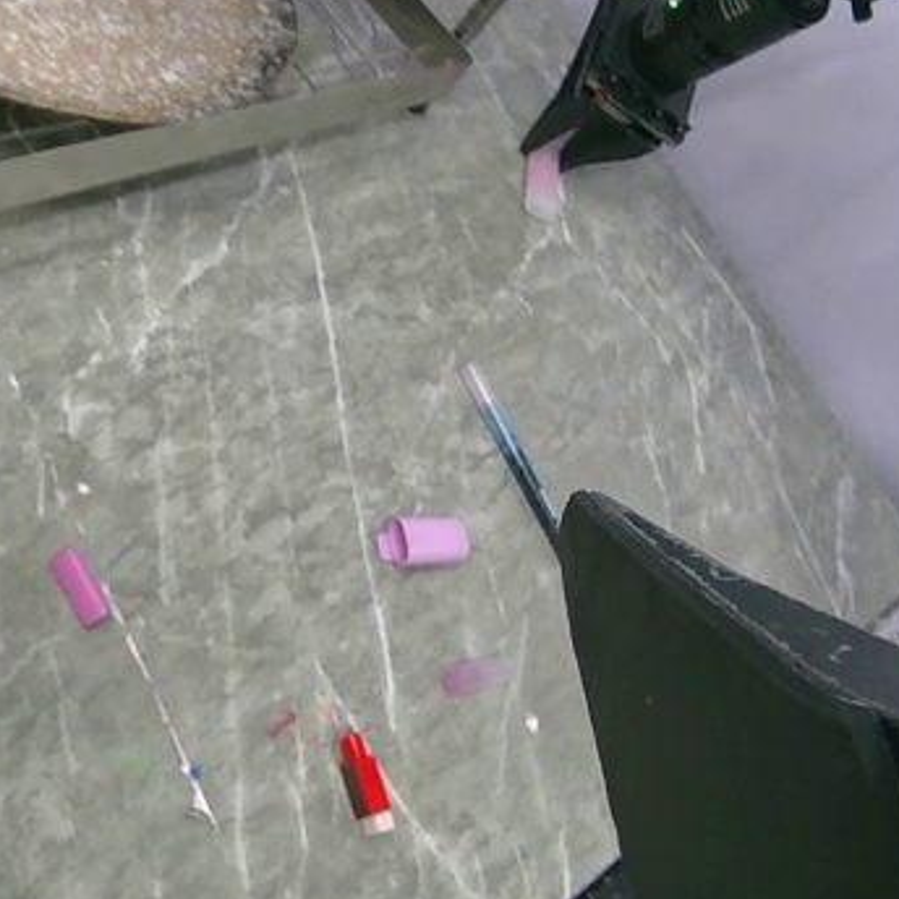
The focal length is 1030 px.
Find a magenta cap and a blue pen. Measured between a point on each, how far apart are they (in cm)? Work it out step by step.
Magenta cap: at (408, 539), depth ≈ 49.0 cm
Blue pen: at (484, 401), depth ≈ 58.3 cm
Gap across the image ≈ 8.4 cm
Depth gap = 58.3 − 49.0 = 9.3 cm
Distance = √(gap across the image² + depth gap²) = √(8.4² + 9.3²) = 12.5 cm
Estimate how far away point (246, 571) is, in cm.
45.7
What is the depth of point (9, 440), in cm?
43.0
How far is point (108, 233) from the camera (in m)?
0.51
